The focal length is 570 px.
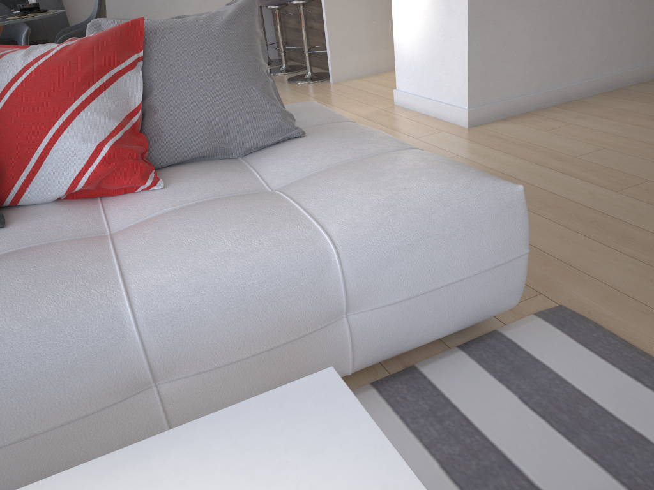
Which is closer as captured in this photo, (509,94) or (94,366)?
(94,366)

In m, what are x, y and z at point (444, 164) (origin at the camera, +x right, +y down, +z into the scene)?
(0.29, -0.20, 1.41)

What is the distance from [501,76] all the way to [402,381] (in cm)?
228

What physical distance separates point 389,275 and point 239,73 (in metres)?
0.79

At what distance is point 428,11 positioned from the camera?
3.15 metres

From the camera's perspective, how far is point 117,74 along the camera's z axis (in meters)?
1.51

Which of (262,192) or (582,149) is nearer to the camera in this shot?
(262,192)

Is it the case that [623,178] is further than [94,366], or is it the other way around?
[623,178]

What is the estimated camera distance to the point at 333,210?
126cm

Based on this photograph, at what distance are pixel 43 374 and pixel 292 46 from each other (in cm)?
519

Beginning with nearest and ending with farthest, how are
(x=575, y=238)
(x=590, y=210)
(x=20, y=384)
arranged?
(x=20, y=384)
(x=575, y=238)
(x=590, y=210)

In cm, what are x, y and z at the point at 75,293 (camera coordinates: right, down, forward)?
(-47, 9, 106)

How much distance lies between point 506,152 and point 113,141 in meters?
1.88

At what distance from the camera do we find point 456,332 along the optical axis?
1509 mm

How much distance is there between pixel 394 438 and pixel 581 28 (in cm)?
289

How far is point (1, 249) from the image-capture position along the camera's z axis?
128cm

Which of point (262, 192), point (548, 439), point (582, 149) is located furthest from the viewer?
point (582, 149)

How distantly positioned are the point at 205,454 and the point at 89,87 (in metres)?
1.13

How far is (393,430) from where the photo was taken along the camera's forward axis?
1.21m

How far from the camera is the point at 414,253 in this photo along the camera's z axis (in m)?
1.22

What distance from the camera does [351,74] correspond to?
4.62 meters

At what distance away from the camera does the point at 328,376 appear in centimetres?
73

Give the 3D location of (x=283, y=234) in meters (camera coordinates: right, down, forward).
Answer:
(-0.09, -0.02, 1.18)
